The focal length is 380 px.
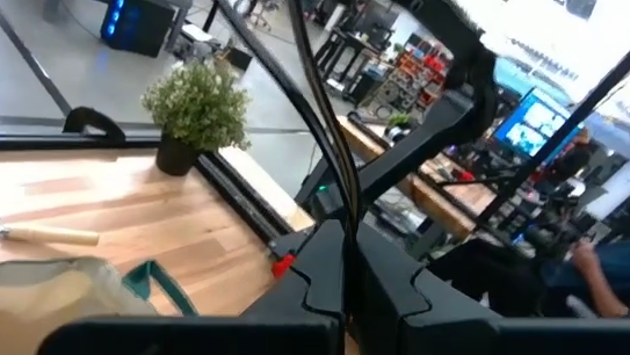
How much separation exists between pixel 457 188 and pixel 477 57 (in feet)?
4.91

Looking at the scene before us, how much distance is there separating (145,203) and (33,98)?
211.9 cm

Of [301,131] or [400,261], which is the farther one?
[301,131]

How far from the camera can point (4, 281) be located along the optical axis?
277mm

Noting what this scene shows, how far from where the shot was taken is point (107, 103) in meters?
2.52

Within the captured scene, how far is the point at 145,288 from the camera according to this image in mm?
312

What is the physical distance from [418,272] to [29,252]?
517 millimetres

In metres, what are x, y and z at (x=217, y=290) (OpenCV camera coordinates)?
(-0.144, 0.167, 0.549)

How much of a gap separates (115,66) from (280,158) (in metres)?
1.55

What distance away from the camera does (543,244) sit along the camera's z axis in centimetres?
149.8

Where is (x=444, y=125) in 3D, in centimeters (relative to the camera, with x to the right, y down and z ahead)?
(19.5, -7.8, 57.0)

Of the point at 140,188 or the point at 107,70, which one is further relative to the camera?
the point at 107,70

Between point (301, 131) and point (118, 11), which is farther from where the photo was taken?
point (301, 131)

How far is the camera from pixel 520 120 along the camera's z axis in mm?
2722

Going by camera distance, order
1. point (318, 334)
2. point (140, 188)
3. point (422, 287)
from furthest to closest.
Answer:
point (140, 188), point (422, 287), point (318, 334)

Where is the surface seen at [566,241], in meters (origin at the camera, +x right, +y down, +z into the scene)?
(1.003, 0.256, 1.510)

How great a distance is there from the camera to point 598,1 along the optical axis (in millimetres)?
4063

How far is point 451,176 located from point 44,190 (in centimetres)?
186.3

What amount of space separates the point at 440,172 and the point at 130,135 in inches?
63.64

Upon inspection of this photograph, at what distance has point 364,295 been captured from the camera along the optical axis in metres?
0.08

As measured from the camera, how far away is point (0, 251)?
1.364 ft

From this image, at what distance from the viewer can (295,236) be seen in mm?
726

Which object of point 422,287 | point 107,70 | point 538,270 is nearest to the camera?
point 422,287
